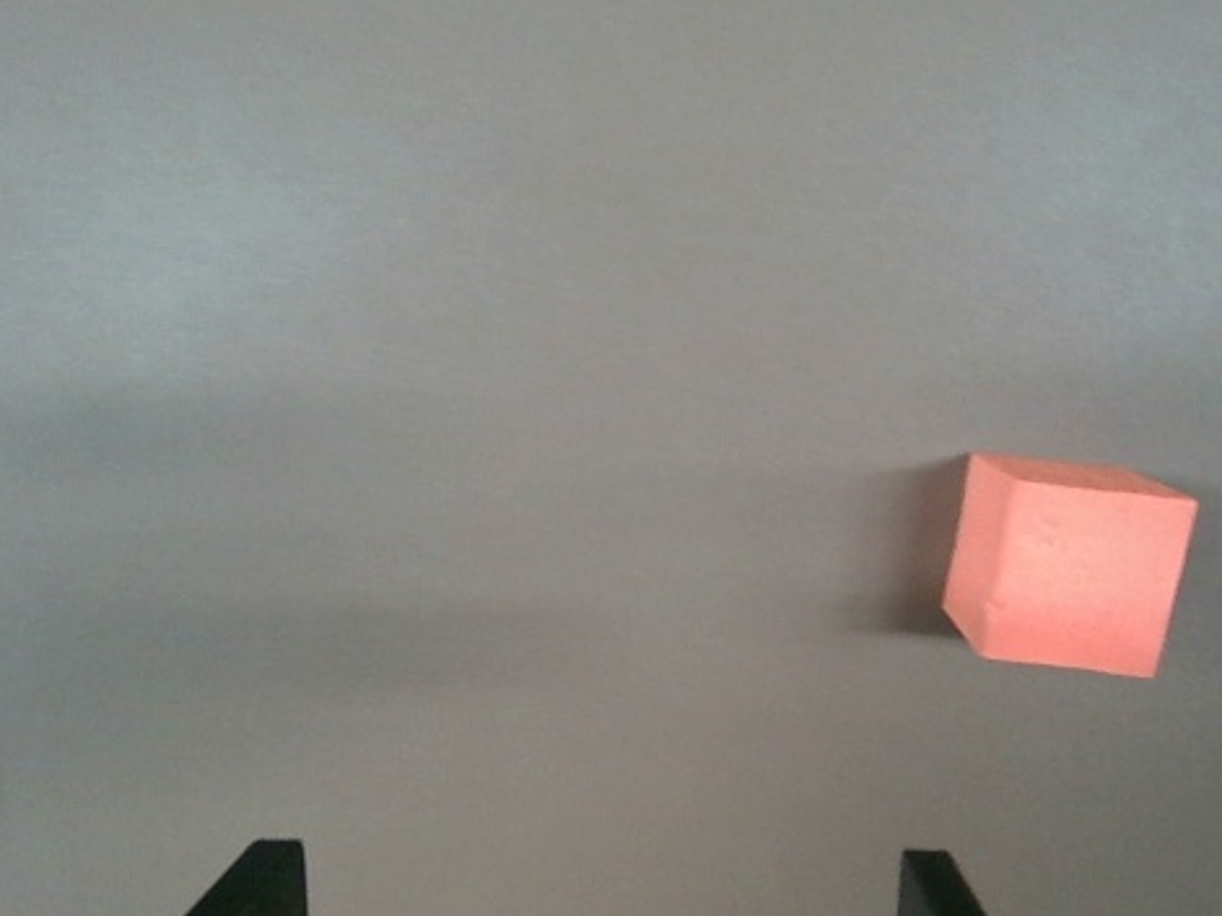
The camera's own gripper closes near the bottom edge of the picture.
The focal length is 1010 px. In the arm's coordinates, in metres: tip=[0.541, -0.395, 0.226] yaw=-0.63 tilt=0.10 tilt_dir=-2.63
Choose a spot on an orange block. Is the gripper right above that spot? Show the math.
Orange block: pixel (1065, 572)
Going straight down, the gripper lands at: (665, 578)
Error right in the image ≈ 0.133 m
Error up in the image ≈ 0.016 m
Image right, in the arm's axes = (cos(yaw), sin(yaw)) = (cos(-0.63), sin(-0.63)) = (0.808, -0.589)
Image up, in the arm's axes = (-sin(yaw), cos(yaw)) = (0.589, 0.808)
Move = error right × image right + error up × image up = 0.133 × (0.808, -0.589) + 0.016 × (0.589, 0.808) = (0.117, -0.065) m
Target = tip + move = (0.541, -0.395) + (0.117, -0.065) = (0.658, -0.460) m
Length of the move = √(0.117² + (-0.065)²) = 0.134 m
Lined up (within 0.02 m)? 0.134 ≥ 0.02, so no
